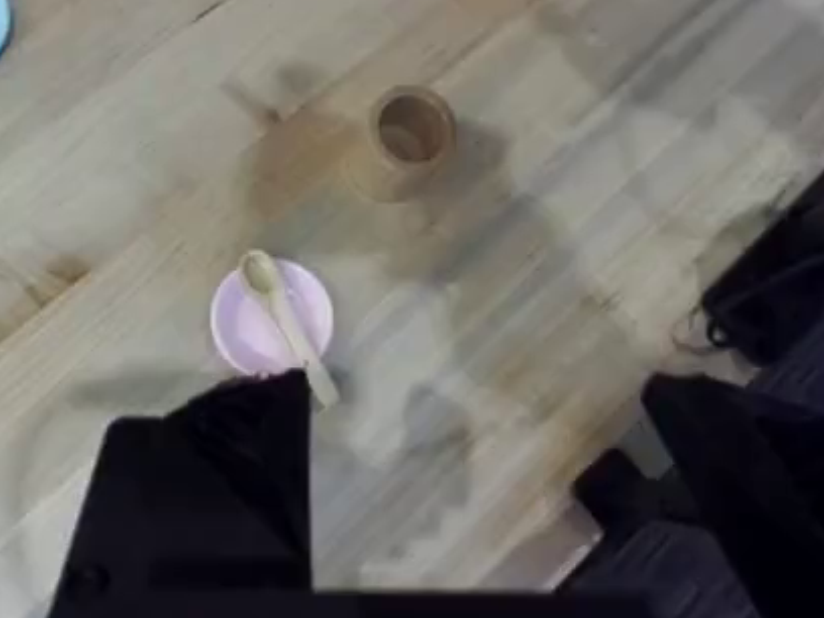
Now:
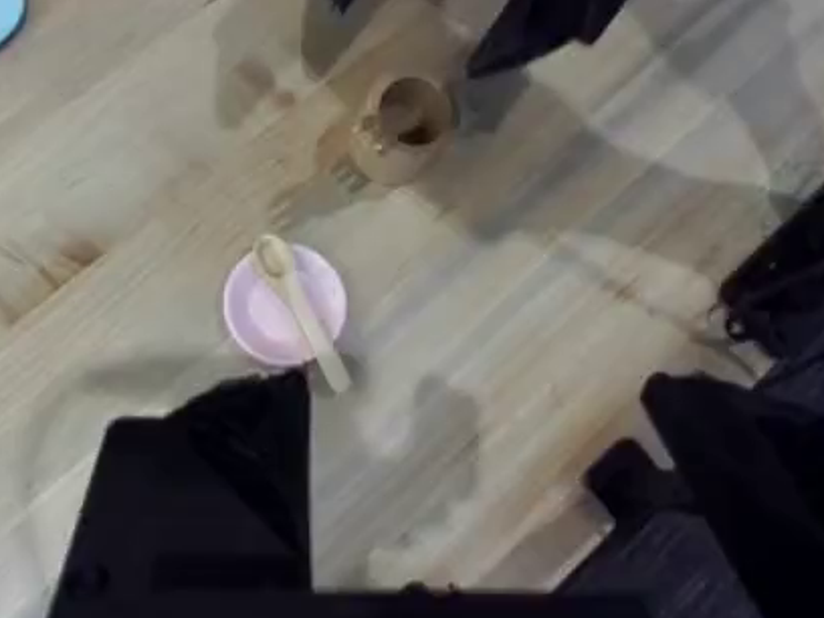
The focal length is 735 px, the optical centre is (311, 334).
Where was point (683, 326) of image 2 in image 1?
[666, 335]
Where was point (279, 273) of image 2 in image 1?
[267, 289]
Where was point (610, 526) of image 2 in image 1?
[599, 535]
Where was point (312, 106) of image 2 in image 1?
[298, 123]
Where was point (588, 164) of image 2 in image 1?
[570, 179]
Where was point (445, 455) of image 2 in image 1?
[434, 467]
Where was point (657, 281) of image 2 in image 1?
[639, 292]
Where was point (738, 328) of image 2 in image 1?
[719, 335]
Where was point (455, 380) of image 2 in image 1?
[443, 392]
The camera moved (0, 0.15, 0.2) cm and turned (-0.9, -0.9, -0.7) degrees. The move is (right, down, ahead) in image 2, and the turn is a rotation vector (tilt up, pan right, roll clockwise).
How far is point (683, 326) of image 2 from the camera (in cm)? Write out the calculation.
Same point in image 1: (666, 335)
Lens distortion: small
Corrected for the turn = (666, 335) rotated by (0.9, 0.9, 0.7) degrees = (680, 328)
Shift in x = 680 - 683 = -3 px, too small to triangulate
Depth by eye ≈ 52.3 cm
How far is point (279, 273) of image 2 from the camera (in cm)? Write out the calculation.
Same point in image 1: (267, 289)
Lens distortion: small
Corrected for the turn = (267, 289) rotated by (0.9, 0.9, 0.7) degrees = (279, 277)
Shift in y = 277 - 273 = 4 px, too small to triangulate
Depth by eye ≈ 46.5 cm
